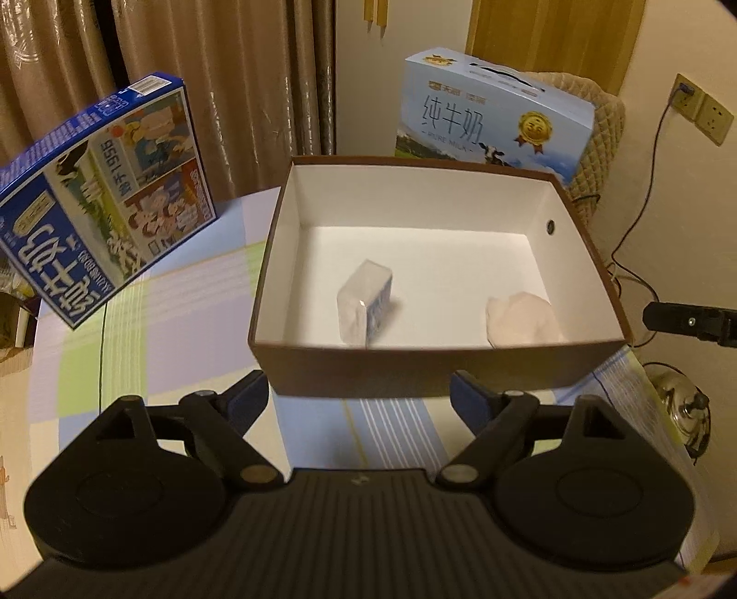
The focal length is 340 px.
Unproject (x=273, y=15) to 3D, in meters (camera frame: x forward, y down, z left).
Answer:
(0.873, -0.955, 0.300)

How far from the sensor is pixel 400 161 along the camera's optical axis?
0.387m

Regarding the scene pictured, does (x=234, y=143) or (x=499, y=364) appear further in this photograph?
(x=234, y=143)

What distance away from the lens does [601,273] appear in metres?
0.300

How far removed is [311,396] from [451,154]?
0.392 meters

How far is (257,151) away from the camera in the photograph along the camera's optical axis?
1.402m

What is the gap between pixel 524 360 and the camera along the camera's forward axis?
0.857 feet

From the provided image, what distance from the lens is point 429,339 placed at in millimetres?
379

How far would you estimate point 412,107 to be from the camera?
0.454 metres

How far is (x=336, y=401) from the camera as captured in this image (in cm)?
33.6

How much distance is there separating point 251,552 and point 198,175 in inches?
18.11

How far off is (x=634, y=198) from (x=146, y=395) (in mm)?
1076

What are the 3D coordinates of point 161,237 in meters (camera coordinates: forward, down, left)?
(0.413, -0.075, 0.273)

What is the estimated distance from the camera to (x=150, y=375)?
1.100 feet

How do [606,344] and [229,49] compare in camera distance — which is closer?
[606,344]

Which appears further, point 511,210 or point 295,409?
point 511,210

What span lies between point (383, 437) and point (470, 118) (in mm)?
418

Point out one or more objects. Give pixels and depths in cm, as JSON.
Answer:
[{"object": "tissue pack", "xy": [365, 306], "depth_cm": 30.1}, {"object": "beige quilted chair cover", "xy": [599, 138], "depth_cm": 60.6}, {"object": "tabletop", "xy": [184, 331], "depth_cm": 37.1}, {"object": "dark-blue milk case", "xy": [105, 193], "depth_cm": 30.4}, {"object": "crumpled tissue", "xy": [523, 320], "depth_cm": 35.9}, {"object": "light-blue milk carton case", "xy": [493, 120], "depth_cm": 39.8}]
